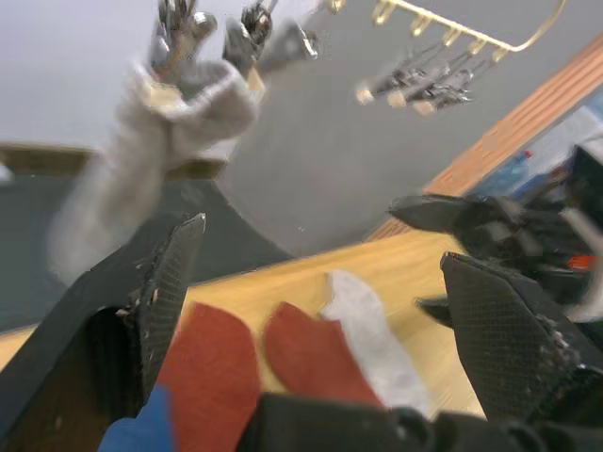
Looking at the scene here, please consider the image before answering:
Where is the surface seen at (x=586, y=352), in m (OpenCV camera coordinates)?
(0.049, 0.022, 0.063)

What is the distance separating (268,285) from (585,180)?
26.4cm

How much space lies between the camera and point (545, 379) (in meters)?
0.066

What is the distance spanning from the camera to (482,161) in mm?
589

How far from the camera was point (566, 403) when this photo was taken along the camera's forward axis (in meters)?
0.063

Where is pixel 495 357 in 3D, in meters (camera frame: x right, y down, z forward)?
(0.042, 0.029, 0.080)

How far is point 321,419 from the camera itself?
1.90 inches

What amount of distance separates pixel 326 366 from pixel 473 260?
256 mm

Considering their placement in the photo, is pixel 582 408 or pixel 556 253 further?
pixel 556 253

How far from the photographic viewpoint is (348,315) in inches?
14.79

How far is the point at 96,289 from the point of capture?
6.3cm

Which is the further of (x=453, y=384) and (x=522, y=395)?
(x=453, y=384)

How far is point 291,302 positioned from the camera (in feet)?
1.177

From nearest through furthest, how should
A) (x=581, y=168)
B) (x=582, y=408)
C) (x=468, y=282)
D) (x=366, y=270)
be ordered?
1. (x=582, y=408)
2. (x=468, y=282)
3. (x=581, y=168)
4. (x=366, y=270)

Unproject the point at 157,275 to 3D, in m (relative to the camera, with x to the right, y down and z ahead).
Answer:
(-0.026, 0.009, 0.069)

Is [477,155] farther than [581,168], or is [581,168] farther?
[477,155]

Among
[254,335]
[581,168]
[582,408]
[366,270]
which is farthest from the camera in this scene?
[366,270]

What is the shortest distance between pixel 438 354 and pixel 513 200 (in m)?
0.224

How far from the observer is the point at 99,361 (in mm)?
62

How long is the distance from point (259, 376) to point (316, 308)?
0.320 feet

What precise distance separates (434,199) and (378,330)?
0.628 ft

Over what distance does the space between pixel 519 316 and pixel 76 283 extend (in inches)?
3.27

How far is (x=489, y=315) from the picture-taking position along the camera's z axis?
0.084 metres
